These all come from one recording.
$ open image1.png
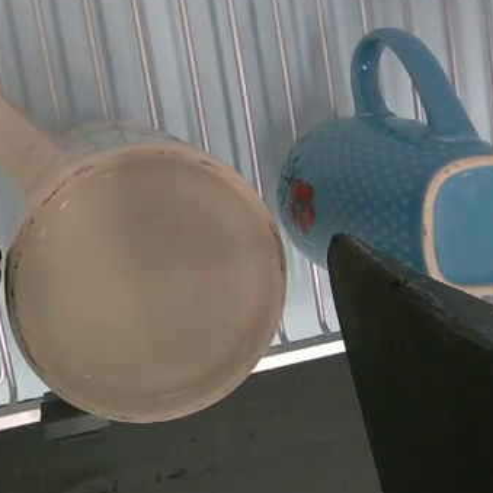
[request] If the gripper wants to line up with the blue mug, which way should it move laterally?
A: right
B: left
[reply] A
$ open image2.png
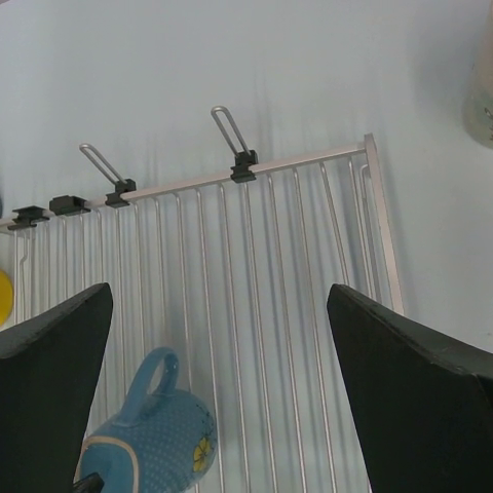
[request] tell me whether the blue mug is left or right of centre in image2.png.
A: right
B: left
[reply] B
